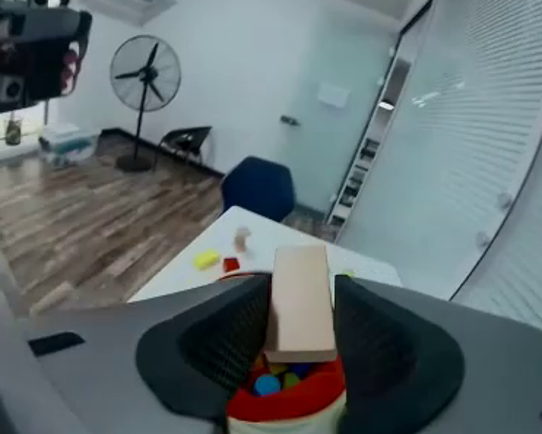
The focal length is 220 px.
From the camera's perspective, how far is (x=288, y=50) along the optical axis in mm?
1867

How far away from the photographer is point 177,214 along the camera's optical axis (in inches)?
77.51

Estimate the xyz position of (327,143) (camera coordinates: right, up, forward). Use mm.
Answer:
(613, 782, 2235)

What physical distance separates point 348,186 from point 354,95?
41.71 inches

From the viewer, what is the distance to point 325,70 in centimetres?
187.3

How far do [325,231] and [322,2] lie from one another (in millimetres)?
2574

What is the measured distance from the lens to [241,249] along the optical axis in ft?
1.937

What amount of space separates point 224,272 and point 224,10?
2.774 m

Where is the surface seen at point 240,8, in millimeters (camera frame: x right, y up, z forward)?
(-427, 2252, 1765)

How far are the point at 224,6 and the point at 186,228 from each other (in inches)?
95.61

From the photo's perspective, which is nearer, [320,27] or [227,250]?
[227,250]

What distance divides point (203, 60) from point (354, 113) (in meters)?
1.859

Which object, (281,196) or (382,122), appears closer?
(281,196)

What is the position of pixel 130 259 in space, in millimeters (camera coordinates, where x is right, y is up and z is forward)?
(-932, -309, 1406)

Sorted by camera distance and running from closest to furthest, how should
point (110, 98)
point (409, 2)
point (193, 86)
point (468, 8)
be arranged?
point (468, 8) → point (409, 2) → point (193, 86) → point (110, 98)

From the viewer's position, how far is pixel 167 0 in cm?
185.9

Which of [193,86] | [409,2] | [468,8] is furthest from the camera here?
[193,86]

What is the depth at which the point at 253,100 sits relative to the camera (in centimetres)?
221.9

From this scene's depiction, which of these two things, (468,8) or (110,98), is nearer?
(468,8)

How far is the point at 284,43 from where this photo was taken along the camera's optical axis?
72.55 inches

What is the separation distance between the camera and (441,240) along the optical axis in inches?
19.82

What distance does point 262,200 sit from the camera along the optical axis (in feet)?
4.543

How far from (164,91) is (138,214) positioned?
4.141 ft
